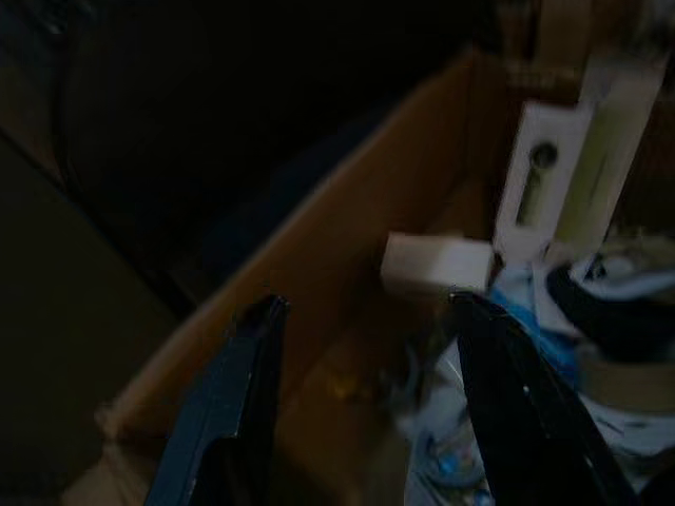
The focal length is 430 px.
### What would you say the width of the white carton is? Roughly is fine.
51 mm

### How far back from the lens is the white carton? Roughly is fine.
363 mm

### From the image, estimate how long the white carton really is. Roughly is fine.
92 mm

